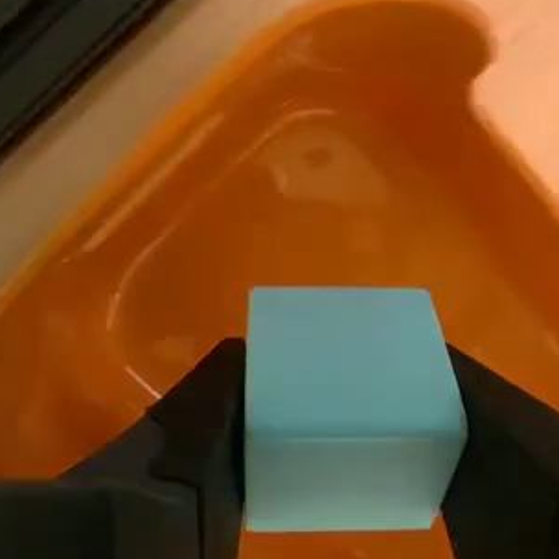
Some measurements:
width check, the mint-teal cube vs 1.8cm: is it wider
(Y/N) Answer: Y
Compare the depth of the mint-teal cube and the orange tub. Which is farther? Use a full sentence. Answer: As for the mint-teal cube and the orange tub, the farther away is the orange tub.
